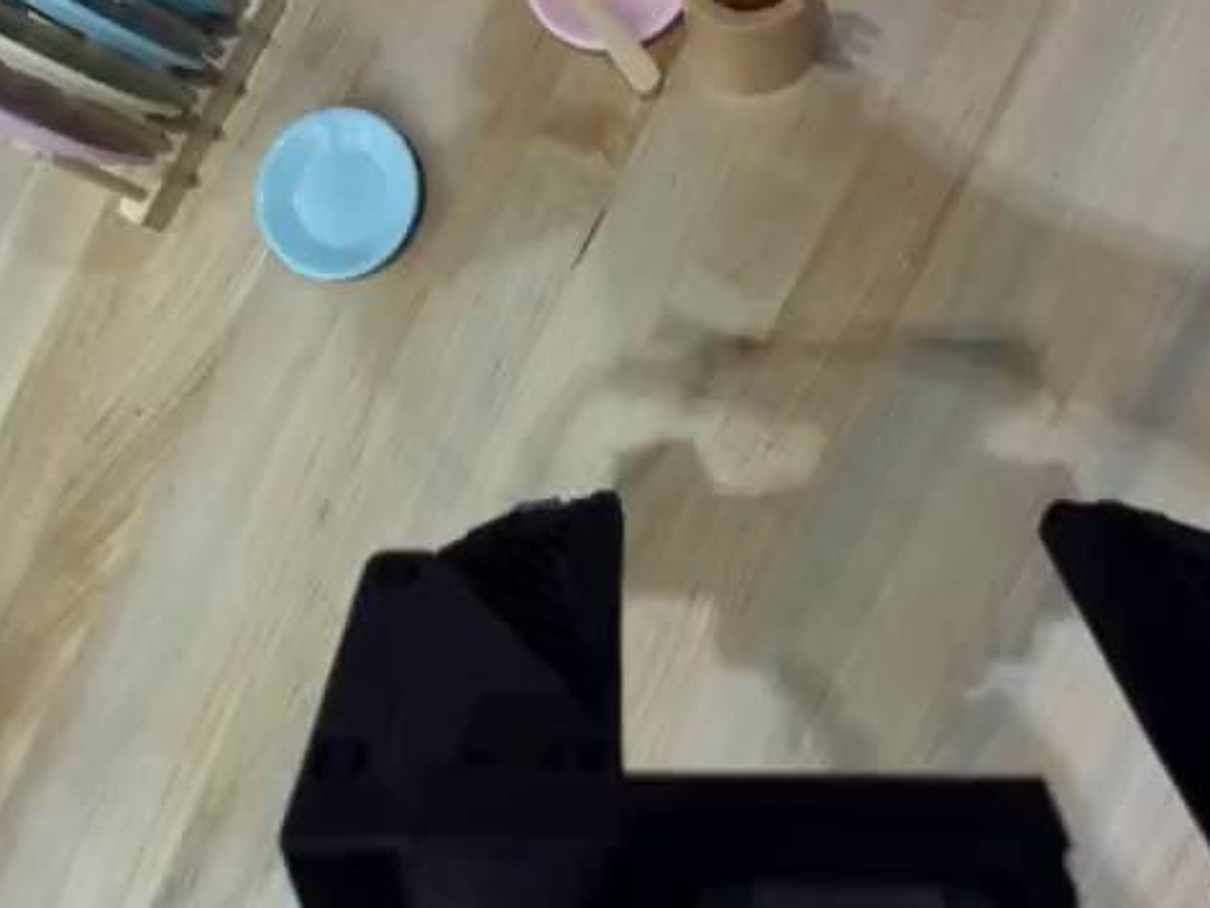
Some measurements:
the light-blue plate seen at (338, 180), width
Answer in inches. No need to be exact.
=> 3
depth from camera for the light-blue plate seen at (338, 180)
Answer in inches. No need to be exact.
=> 17
